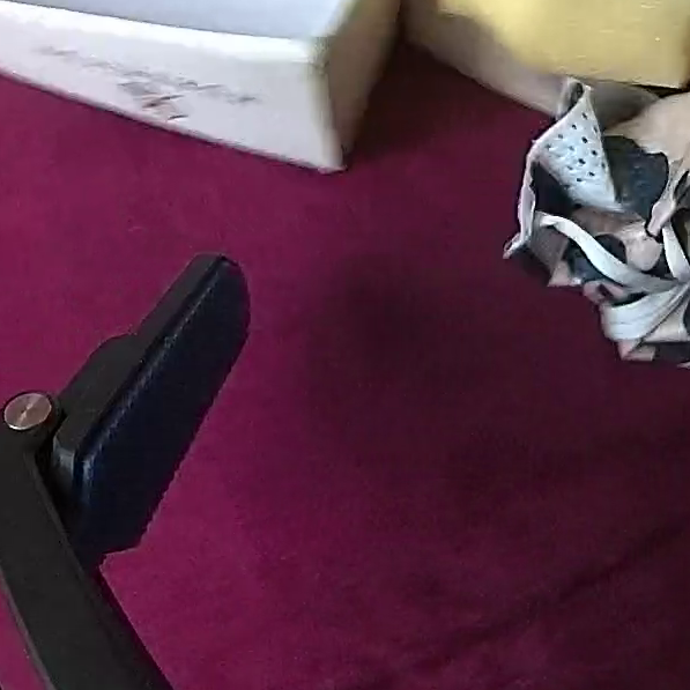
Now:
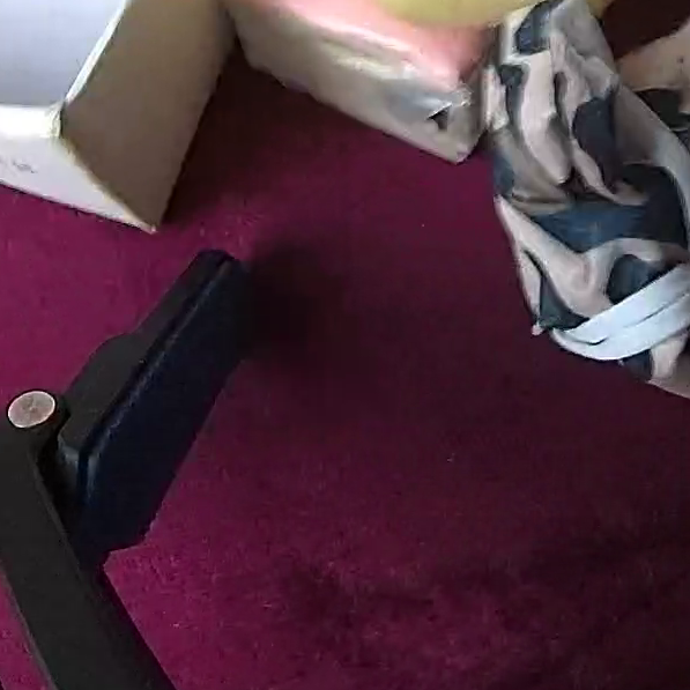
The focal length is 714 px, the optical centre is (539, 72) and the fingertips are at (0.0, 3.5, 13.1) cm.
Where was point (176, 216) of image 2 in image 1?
[355, 162]
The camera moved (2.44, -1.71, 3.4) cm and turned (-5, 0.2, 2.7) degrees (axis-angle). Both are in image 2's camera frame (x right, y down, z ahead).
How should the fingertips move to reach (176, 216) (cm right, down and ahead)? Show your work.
In image 1: (355, 162)
Lens distortion: too large to triangulate
Depth ≈ 11.4 cm
Right of the camera ≈ -6.5 cm
Down from the camera ≈ 2.6 cm
Offset = (right, down, depth) − fingertips = (-6.5, 2.6, 11.4) − (0.0, 3.5, 13.1) = (-6.5, -0.9, -1.7) cm
Between the fingers? no
